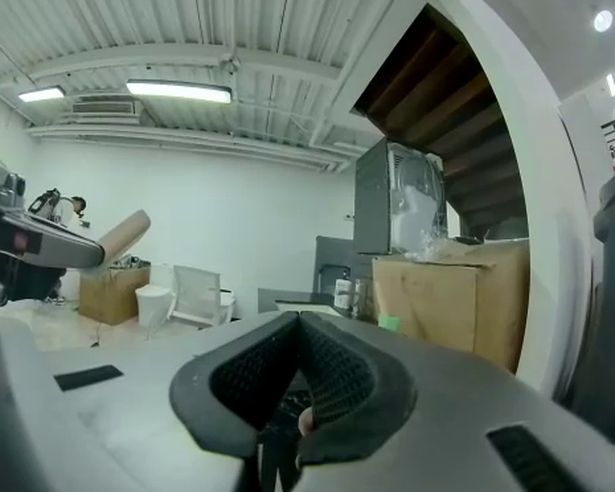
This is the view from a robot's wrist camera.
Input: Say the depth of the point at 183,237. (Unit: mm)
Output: 2599mm or so.
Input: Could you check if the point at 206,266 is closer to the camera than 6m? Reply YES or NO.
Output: YES
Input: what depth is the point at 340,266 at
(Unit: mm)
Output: It's roughly 2905mm from the lens.
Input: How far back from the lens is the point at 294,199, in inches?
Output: I'd estimate 117.6in.
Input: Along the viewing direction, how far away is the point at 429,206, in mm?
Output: Roughly 1241mm.
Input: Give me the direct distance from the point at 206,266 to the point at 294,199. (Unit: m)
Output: I'd say 1.630m.
